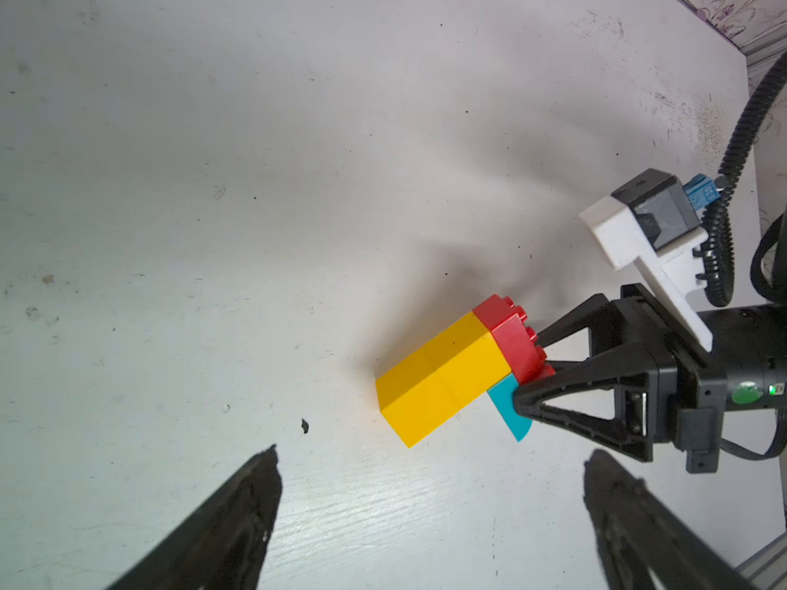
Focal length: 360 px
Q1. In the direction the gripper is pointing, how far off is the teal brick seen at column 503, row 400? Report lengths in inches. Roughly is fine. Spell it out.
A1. Four inches.

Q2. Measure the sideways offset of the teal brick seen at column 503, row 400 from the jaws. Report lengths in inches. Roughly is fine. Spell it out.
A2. Right: two inches.

